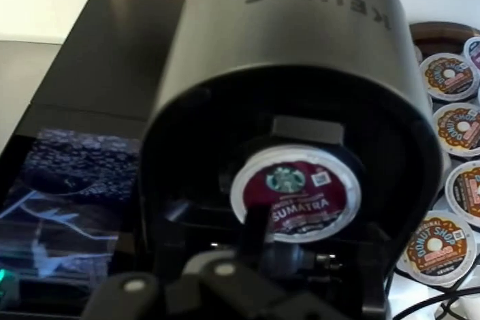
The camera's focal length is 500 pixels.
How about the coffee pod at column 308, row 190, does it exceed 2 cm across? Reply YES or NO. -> YES
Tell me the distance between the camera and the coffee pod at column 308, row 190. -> ~19 cm
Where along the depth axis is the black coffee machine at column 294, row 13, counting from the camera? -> ~18 cm
